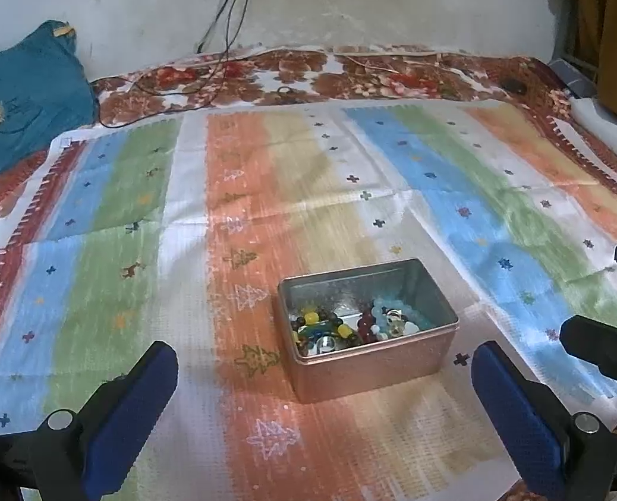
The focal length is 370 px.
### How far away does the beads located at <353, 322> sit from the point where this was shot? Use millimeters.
367 millimeters.

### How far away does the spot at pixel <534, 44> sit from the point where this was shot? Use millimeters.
1068 millimeters.

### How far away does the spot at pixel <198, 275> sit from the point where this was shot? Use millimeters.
412 millimeters.

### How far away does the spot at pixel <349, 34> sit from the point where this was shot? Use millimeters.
1023 millimeters.

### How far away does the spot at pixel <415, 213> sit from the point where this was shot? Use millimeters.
505 millimeters.

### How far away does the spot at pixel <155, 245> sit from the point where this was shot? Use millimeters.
447 millimeters.

